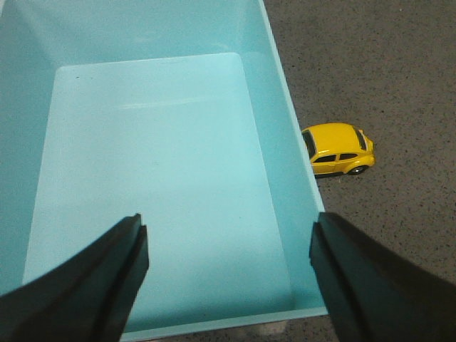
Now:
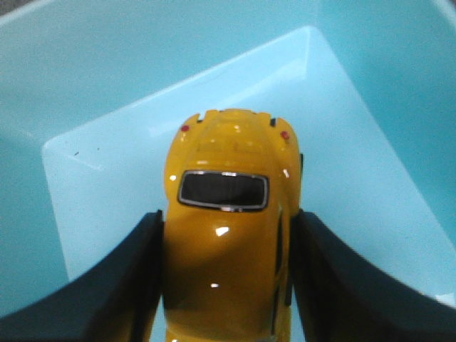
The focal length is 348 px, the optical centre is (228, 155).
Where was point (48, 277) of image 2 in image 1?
[38, 123]
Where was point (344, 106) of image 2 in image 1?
[242, 95]
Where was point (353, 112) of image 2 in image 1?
[245, 99]
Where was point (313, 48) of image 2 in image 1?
[235, 64]
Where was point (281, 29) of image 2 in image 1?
[220, 47]
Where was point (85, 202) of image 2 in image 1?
[72, 105]
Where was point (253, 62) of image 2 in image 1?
[200, 61]
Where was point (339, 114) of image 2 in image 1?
[238, 98]
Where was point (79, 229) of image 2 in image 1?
[62, 117]
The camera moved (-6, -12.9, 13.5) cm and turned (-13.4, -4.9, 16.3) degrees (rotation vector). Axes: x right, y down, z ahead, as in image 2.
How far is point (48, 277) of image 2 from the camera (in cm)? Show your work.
Match in image 1: (38, 123)
Lens distortion: small
Corrected for the turn = (38, 123) rotated by (13.4, 4.9, -16.3) degrees = (57, 93)
Shift in y = 93 - 277 = -184 px
Pixels from centre = 93 - 155 = -62 px
Depth = (focal length · move down - pixels from centre · move ahead) / shift = (348 · (-12.9) - (-62) · 13.5) / (-184) = (-4489.2 - (-837)) / (-184) = -3652.2 / (-184) = 19.8 cm
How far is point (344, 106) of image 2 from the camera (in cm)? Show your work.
Match in image 1: (242, 95)
Lens distortion: small
Corrected for the turn = (242, 95) rotated by (13.4, 4.9, -16.3) degrees = (243, 0)
Shift in y = 0 - 106 = -106 px
Pixels from centre = 0 - 155 = -155 px
Depth = (focal length · move down - pixels from centre · move ahead) / shift = (348 · (-12.9) - (-155) · 13.5) / (-106) = (-4489.2 - (-2092.5)) / (-106) = -2396.7 / (-106) = 22.6 cm
